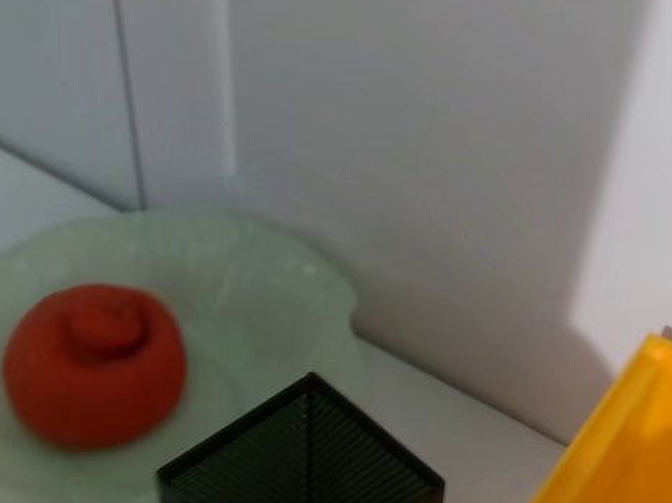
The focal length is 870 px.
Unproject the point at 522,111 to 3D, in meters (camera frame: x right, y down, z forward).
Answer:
(0.082, -0.061, 0.380)

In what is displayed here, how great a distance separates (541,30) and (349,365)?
0.637 ft

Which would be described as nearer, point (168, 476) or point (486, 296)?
point (168, 476)

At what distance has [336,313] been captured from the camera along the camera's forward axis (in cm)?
45.6

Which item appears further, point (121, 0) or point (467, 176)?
point (121, 0)

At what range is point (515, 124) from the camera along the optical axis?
0.386m

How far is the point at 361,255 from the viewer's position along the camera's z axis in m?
0.488

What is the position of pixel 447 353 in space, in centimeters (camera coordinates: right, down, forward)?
(6.2, 5.7, 48.3)

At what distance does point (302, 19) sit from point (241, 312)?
0.166 m

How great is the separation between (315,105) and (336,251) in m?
0.088

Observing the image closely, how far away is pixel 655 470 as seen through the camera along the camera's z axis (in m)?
0.375

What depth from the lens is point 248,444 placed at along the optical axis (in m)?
0.323

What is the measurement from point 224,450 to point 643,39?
220 mm

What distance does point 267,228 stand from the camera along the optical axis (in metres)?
0.504

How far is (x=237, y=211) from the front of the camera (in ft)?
1.755

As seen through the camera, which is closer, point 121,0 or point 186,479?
point 186,479

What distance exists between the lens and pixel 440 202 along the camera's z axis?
0.435m

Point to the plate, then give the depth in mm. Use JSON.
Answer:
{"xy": [257, 274], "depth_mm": 497}
